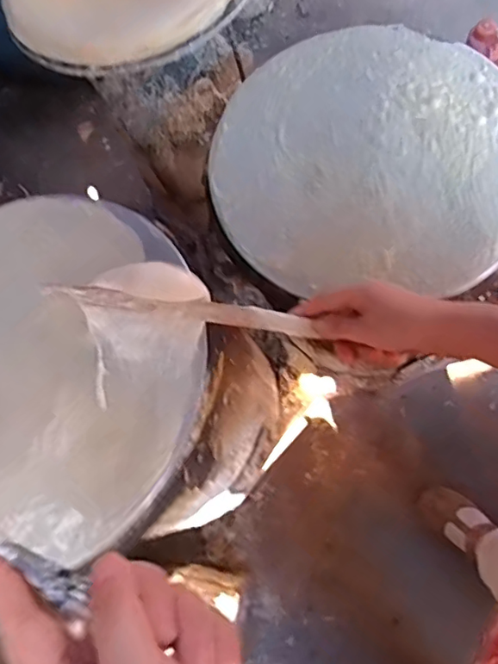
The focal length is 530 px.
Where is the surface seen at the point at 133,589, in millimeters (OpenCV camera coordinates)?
(-50, 112, 267)

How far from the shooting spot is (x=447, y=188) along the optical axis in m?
0.544

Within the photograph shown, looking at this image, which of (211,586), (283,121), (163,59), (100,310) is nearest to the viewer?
(100,310)

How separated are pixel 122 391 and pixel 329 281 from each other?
0.227m

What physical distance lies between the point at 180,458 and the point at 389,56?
0.518 m

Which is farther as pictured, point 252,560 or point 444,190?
point 252,560

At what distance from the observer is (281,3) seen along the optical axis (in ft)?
6.097

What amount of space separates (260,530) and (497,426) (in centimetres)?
59.5

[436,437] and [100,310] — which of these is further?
[436,437]

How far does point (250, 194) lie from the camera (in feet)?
1.922

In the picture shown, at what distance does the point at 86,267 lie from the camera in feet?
1.885

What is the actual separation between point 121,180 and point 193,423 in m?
1.256

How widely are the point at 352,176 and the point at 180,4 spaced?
0.331 m

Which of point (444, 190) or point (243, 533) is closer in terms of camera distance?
point (444, 190)

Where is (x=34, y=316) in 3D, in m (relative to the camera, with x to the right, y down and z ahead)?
(-0.214, -0.021, 0.561)

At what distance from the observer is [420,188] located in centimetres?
54.3

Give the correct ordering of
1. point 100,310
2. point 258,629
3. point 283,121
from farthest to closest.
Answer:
point 258,629 → point 283,121 → point 100,310

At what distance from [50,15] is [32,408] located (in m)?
0.535

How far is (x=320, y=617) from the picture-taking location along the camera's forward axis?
122.8 cm

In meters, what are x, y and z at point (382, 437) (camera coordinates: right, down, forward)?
(0.330, 0.247, 1.333)

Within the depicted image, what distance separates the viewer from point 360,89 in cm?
60.1

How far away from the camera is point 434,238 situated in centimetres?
52.7

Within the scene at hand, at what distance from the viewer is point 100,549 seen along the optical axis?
49.7cm
